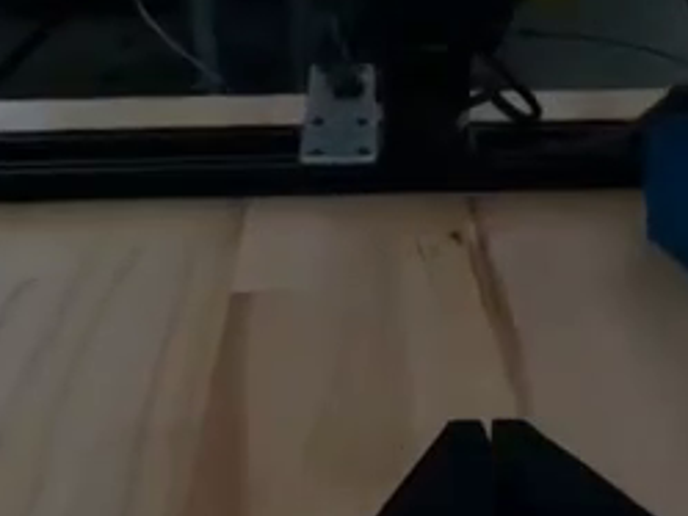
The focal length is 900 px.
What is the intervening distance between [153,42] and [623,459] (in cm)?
326.9

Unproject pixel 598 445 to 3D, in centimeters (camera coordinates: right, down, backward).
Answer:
(10.8, 8.0, -37.0)

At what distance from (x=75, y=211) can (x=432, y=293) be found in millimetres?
242

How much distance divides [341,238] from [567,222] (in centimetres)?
14.0

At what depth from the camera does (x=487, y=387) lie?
0.407 metres

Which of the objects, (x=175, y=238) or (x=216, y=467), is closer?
(x=216, y=467)

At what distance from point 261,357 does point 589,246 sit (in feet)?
0.682

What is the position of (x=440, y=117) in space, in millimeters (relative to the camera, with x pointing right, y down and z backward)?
(62, -89, -570)

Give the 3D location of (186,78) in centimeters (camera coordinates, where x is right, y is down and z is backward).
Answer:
(-51.9, -59.6, -307.2)

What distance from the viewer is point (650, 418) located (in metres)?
0.384

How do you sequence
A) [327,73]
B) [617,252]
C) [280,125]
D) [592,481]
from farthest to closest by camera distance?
[327,73], [280,125], [617,252], [592,481]

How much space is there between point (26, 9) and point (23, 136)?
10.874ft

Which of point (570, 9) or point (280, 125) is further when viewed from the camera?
point (570, 9)

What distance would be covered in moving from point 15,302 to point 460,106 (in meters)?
0.287

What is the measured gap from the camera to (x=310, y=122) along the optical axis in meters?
0.632

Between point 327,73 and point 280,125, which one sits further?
point 327,73

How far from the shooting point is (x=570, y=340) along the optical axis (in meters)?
0.437

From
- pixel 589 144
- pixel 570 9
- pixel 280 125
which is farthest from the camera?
pixel 570 9

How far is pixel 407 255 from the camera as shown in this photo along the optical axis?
1.701 ft

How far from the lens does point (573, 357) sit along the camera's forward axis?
42.6 centimetres

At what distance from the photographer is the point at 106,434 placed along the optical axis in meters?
0.393

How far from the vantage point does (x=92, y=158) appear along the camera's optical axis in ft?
2.004

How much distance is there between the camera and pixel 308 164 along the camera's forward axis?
0.582 metres
